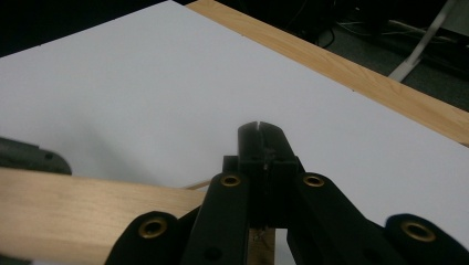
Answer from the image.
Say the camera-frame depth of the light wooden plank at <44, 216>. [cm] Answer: 9.1 centimetres
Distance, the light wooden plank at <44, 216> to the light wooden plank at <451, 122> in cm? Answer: 42.9 centimetres
